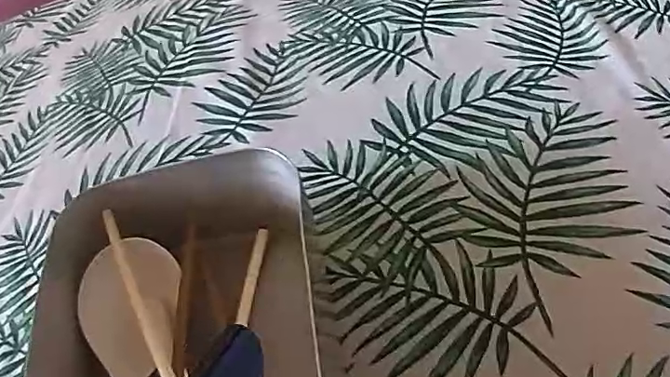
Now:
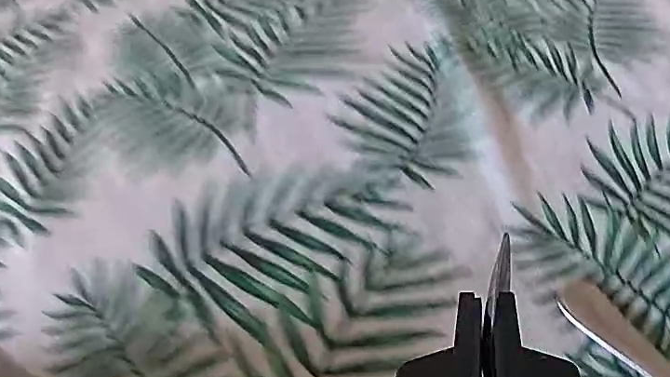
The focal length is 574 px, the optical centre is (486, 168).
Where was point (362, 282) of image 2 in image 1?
[545, 131]
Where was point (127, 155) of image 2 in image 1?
[326, 76]
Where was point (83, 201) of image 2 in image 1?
[297, 108]
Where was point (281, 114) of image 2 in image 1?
[450, 41]
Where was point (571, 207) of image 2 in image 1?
out of view
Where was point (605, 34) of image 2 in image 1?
out of view
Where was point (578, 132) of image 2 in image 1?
out of view
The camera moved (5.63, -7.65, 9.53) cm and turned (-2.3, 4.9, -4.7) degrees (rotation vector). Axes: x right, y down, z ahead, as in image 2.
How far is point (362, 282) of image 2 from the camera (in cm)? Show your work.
Same point in image 1: (545, 131)
Lens distortion: small
With the camera's turn undone = (545, 131) rotated by (2.3, -4.9, 4.7) degrees = (500, 111)
Shift in y = 111 - 282 = -171 px
Pixels from centre = 111 - 168 = -57 px
Depth = (focal length * move down - pixels from centre * move ahead) / shift = (574 * (-7.65) - (-57) * 9.53) / (-171) = (-4391.1 - (-543.21)) / (-171) = -3847.89 / (-171) = 22.5 cm
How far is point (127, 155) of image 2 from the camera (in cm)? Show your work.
Same point in image 1: (326, 76)
Lens distortion: too large to triangulate
Estimated depth ≈ 24.8 cm
